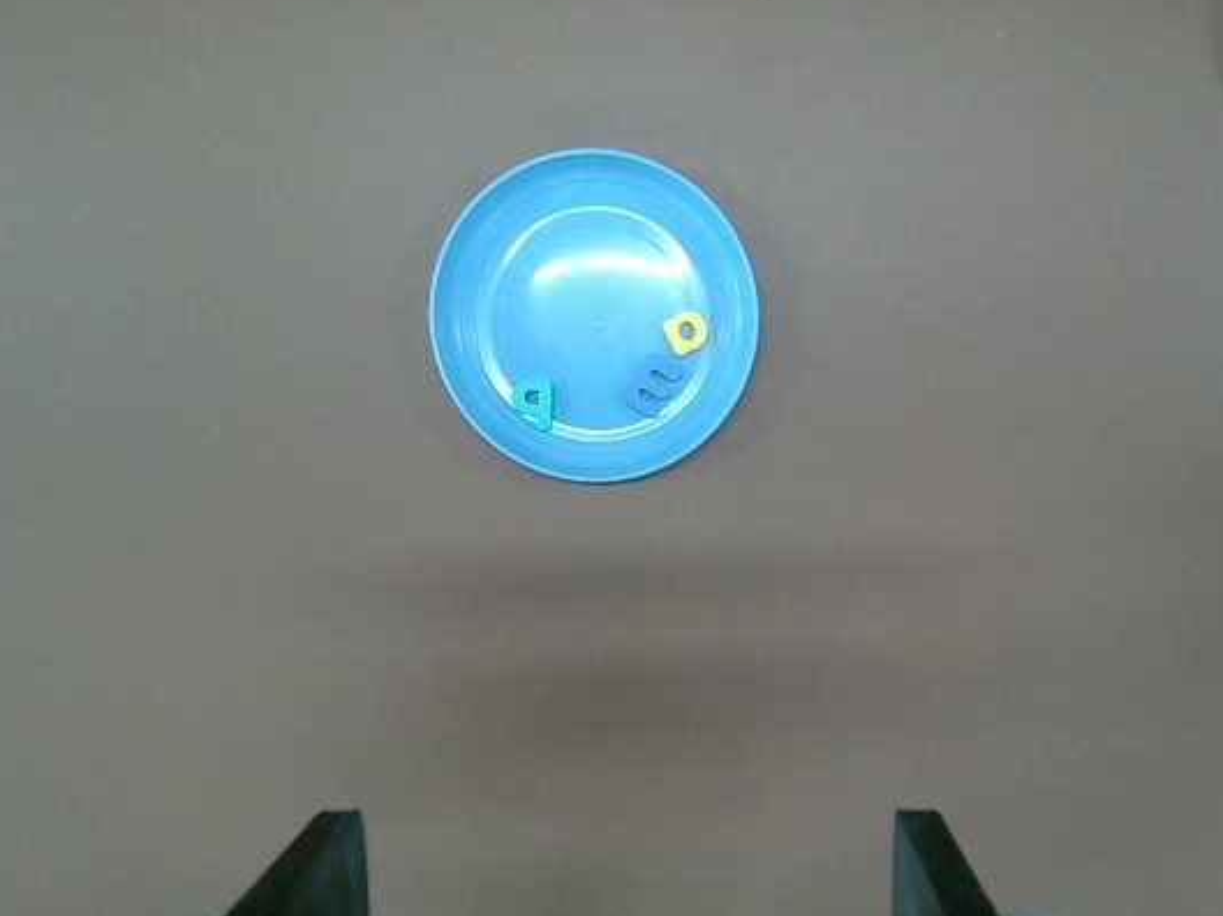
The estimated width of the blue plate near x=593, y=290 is 19.6 cm.
